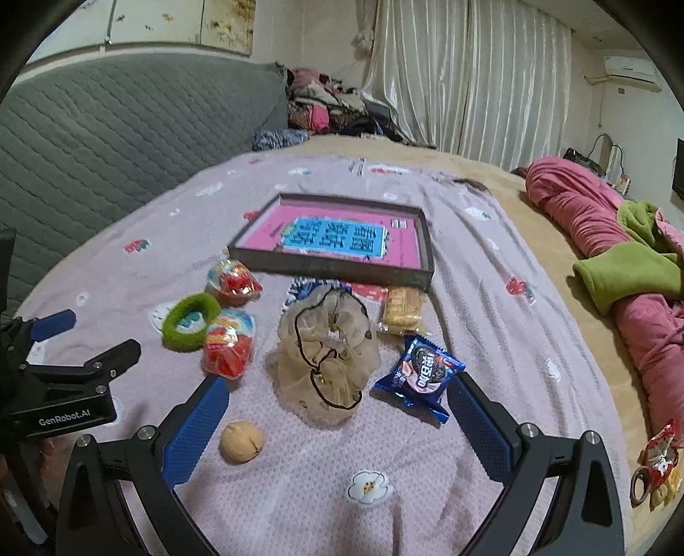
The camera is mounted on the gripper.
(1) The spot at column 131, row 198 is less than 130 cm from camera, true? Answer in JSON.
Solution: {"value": true}
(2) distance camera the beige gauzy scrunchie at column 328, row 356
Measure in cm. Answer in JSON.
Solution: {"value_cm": 21.0}
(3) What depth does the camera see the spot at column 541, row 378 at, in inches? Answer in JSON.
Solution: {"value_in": 8.7}
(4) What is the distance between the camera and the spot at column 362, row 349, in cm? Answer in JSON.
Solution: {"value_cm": 21.5}
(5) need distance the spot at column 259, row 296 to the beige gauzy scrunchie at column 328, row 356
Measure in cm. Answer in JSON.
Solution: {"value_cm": 15.5}
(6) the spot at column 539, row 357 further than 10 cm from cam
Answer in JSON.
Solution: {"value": true}
